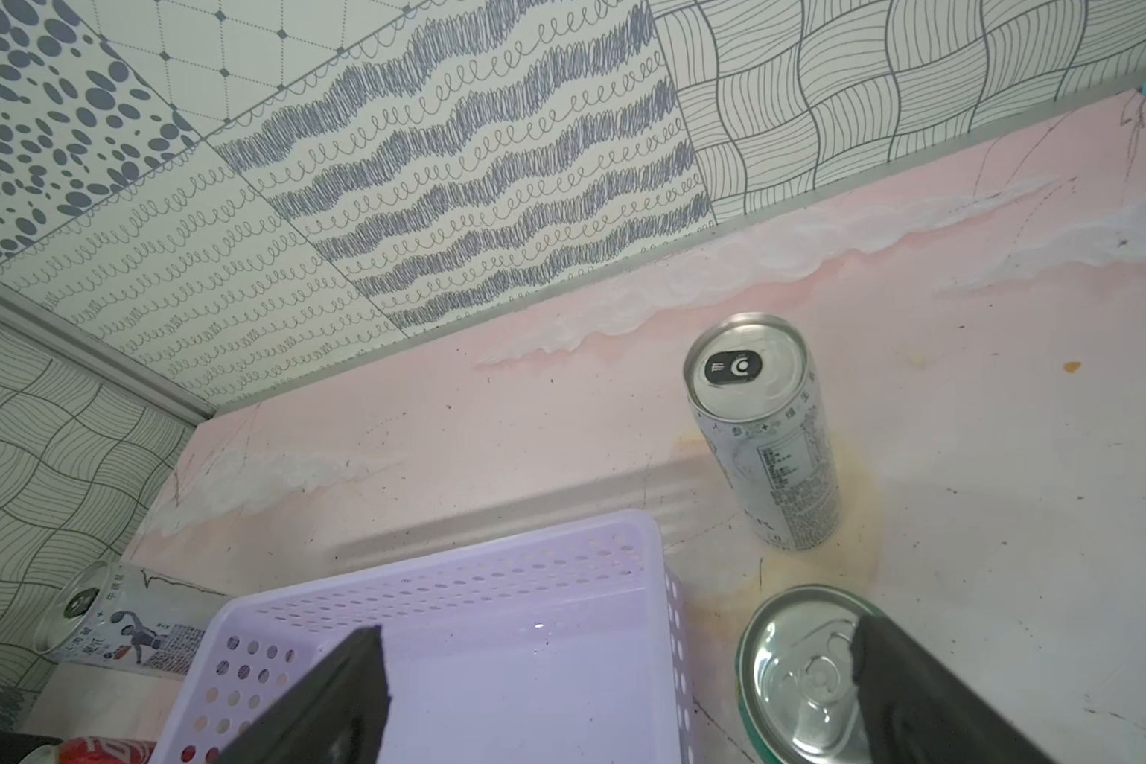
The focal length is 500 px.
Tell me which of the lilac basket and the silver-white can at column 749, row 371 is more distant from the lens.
the lilac basket
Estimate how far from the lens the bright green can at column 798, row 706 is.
about 16.8 cm
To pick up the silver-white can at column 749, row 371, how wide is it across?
about 4.9 cm
